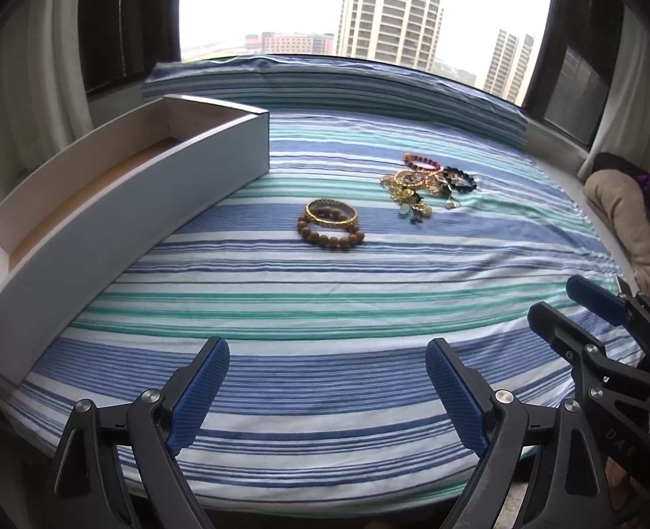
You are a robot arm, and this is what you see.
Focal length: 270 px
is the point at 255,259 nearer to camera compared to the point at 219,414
No

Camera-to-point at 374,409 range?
0.186 meters

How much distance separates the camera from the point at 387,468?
0.155 meters

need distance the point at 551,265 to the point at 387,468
0.386 meters

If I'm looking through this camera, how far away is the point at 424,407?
0.188 meters

